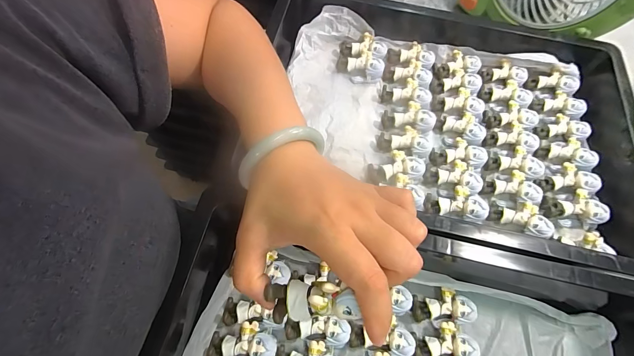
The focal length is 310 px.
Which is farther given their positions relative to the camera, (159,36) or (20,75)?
(159,36)

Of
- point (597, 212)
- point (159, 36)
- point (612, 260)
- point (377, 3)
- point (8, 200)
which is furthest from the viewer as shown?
point (377, 3)

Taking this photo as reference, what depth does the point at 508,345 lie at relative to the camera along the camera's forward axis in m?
0.331

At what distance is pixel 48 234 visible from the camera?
0.517 feet

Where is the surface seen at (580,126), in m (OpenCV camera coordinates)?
(0.325, -0.063, 0.400)

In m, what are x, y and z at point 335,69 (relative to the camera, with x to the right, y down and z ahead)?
(0.026, -0.152, 0.444)

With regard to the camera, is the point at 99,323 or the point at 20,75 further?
the point at 99,323

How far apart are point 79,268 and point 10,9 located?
13.6 centimetres

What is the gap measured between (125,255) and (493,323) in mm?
358

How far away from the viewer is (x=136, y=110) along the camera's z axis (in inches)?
9.57

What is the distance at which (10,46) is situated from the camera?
0.153 meters

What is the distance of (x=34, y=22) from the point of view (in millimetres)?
160

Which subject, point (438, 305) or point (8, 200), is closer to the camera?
point (8, 200)

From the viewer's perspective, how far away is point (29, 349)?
0.159 m

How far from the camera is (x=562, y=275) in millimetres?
285

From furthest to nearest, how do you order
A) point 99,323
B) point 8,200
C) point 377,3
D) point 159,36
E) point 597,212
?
point 377,3
point 597,212
point 159,36
point 99,323
point 8,200

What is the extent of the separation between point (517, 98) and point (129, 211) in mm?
458

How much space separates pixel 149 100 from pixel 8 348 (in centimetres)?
17.2

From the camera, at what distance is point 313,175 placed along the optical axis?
0.632 feet

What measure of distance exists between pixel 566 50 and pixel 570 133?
0.372ft

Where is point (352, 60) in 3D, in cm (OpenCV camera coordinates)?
(4.8, -16.0, 43.1)

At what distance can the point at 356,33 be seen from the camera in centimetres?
45.5

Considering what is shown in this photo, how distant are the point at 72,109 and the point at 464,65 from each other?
447mm
